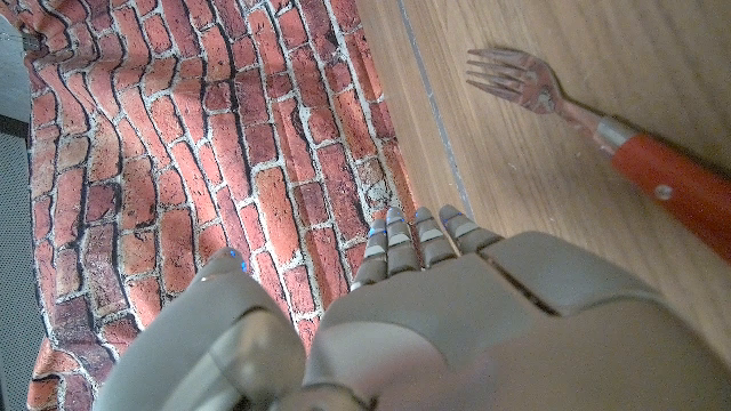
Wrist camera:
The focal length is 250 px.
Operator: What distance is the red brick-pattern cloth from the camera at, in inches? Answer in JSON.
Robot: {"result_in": 23.4}
